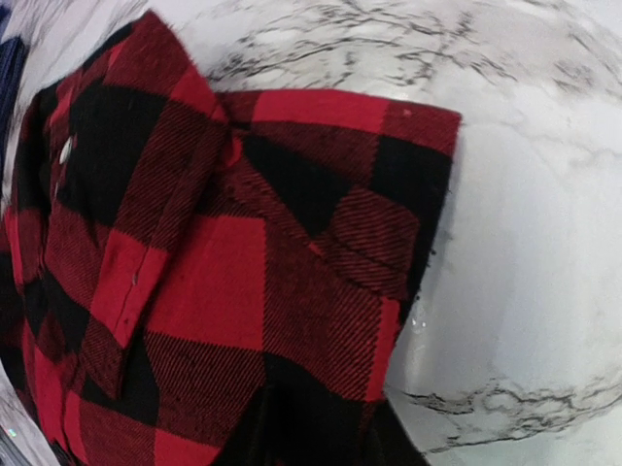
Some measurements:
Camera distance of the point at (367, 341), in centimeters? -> Close to 6.6 cm.
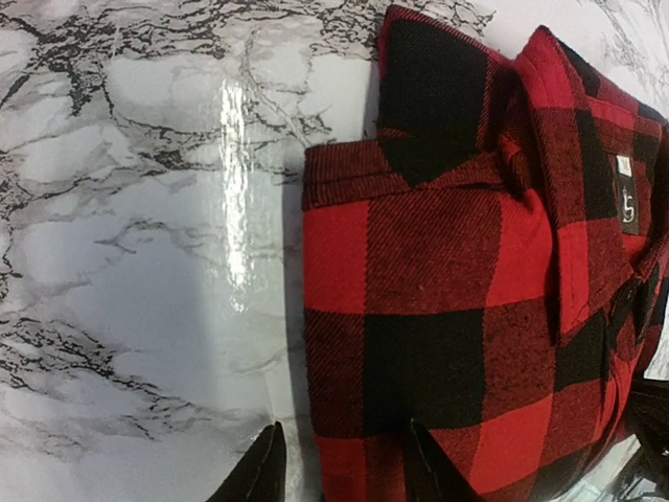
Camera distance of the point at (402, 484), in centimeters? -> Close to 9.5 cm.
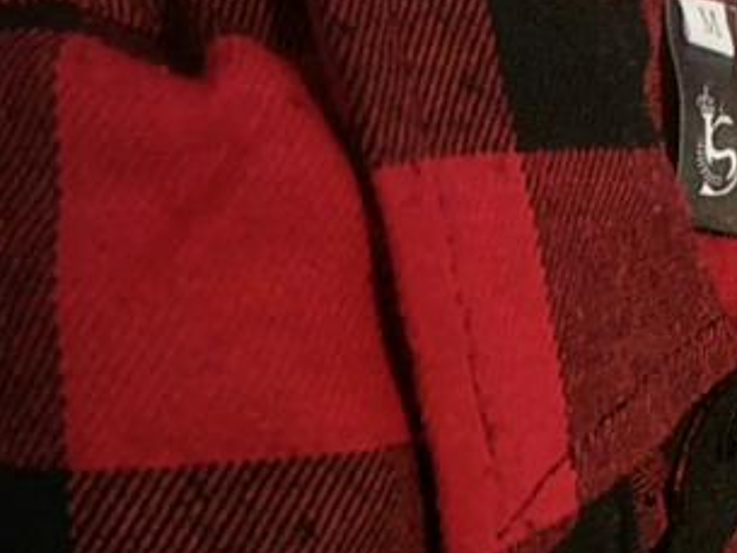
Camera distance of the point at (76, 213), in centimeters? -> Close to 6.7 cm.
